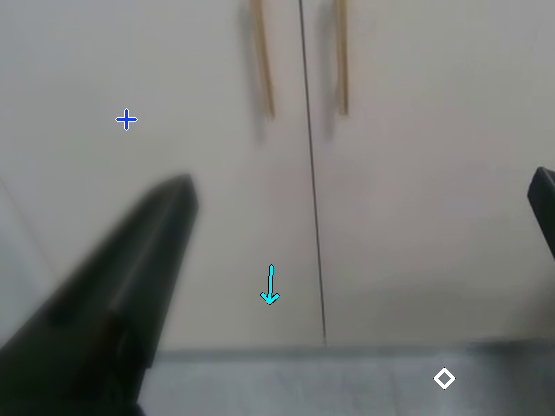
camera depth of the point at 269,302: 71.7 cm
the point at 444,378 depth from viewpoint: 79.8 cm
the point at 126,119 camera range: 53.4 cm
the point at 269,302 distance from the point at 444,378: 36.8 cm
